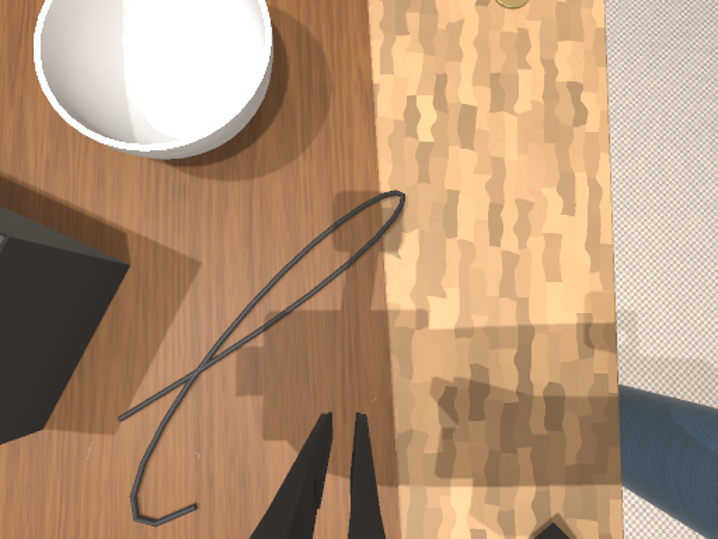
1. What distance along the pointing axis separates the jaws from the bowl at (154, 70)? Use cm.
12.2
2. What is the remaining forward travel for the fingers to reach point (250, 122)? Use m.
0.121
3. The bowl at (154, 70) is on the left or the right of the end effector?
left
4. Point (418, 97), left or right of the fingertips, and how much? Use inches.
1.4 right
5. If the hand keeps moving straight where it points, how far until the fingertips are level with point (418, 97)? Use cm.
13.3
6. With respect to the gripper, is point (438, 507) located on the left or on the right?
right
